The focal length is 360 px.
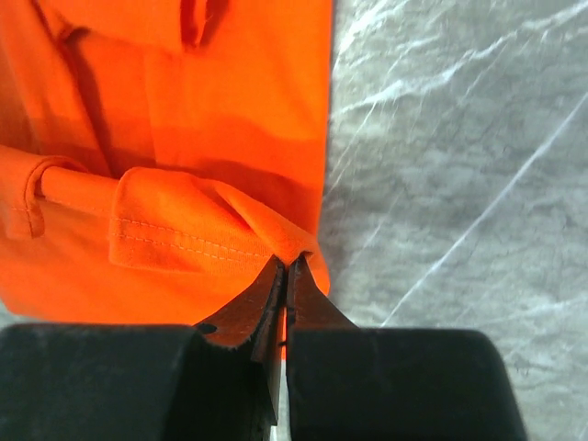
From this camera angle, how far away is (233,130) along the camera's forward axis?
19.0 centimetres

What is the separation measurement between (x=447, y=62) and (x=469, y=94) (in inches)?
0.71

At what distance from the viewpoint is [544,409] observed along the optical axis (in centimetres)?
23.2

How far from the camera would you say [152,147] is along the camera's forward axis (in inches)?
7.89

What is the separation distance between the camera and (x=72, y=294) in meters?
0.242

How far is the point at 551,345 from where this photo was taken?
21.3 centimetres

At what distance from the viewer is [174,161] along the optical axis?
0.201 meters

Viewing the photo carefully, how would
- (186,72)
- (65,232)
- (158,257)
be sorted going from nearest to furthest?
(158,257) → (186,72) → (65,232)

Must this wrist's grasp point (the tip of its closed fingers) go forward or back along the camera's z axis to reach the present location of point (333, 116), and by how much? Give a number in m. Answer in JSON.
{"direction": "forward", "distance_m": 0.034}

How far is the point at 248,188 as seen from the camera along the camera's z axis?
200 mm

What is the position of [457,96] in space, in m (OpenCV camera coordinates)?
(0.074, -0.058, 0.170)

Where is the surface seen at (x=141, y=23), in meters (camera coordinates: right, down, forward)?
(-0.070, -0.085, 0.155)

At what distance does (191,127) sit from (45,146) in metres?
0.085

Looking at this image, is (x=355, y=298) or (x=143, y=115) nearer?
(x=143, y=115)

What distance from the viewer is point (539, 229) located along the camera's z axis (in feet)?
0.615

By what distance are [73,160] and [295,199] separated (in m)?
0.116

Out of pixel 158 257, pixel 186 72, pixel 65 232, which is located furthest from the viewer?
pixel 65 232

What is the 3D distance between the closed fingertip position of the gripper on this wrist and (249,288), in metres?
0.045

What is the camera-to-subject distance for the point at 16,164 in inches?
6.65

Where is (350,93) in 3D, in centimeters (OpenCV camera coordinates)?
(2.4, -6.2, 17.8)

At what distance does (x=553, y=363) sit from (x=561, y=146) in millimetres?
134

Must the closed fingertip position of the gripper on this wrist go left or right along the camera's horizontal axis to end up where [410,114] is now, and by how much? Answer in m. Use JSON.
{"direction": "right", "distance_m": 0.059}

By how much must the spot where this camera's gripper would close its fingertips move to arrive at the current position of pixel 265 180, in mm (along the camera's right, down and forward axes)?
(-14, -39, 47)

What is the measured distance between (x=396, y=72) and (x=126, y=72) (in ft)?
0.453

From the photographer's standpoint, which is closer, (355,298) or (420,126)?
(420,126)

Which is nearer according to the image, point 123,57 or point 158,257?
point 158,257

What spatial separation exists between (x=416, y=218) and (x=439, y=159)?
34 mm
